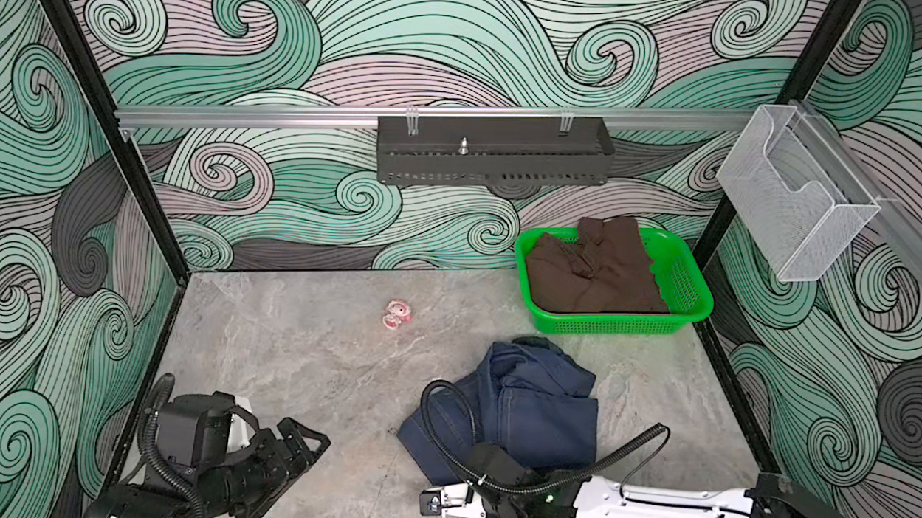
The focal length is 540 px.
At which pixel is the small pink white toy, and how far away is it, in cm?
(397, 312), 113.3 cm
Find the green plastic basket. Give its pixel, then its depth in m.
(686, 293), 1.135 m
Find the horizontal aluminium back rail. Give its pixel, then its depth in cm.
(624, 117), 99.2 cm
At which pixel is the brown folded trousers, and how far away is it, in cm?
(609, 267), 116.1 cm
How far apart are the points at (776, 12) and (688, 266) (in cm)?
48.1
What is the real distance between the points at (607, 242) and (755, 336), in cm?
34.3
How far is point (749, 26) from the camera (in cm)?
87.9
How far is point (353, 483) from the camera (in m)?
0.919
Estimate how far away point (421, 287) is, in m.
1.228
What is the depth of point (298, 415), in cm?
99.6
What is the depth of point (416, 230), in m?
1.211
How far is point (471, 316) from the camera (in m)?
1.178
